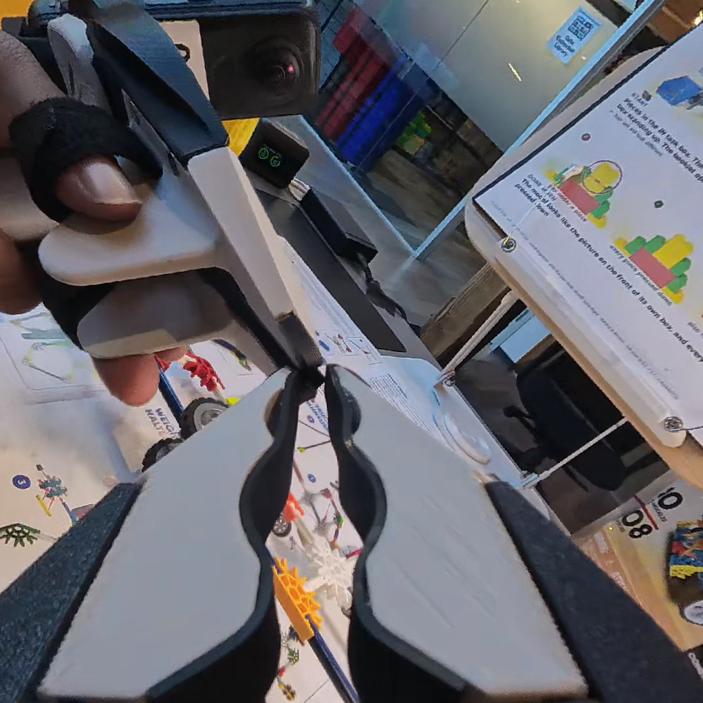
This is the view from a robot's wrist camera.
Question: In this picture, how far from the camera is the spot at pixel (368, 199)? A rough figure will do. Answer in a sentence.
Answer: It's roughly 4.9m from the lens.

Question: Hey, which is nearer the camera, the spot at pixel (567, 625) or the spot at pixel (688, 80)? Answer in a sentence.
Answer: It looks like the spot at pixel (567, 625) is nearer.

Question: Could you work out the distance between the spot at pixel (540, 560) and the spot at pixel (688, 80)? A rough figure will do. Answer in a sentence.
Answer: The distance is about 0.6m.

